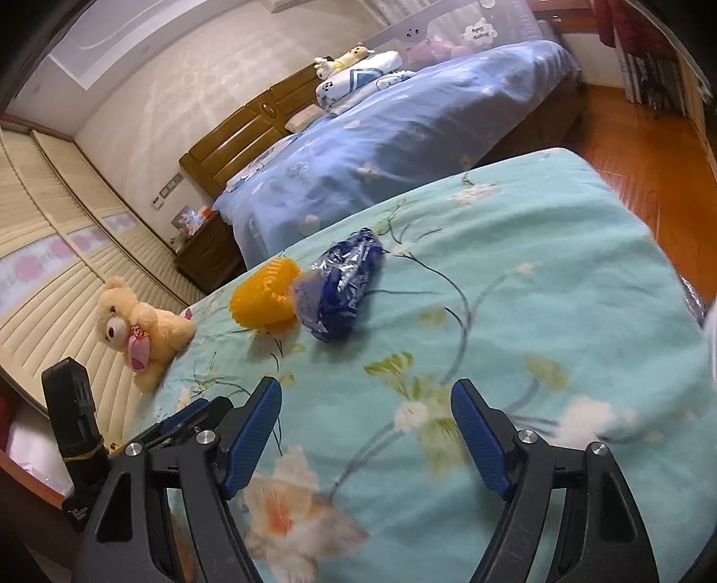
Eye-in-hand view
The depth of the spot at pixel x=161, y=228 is 70.0 inches.
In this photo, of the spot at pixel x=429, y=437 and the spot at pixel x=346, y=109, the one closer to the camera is the spot at pixel x=429, y=437.
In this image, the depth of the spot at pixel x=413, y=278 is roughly 8.0 inches.
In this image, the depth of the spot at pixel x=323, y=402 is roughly 7.0 inches.
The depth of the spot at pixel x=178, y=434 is 5.2 inches.
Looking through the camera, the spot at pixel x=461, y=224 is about 8.1 inches away.
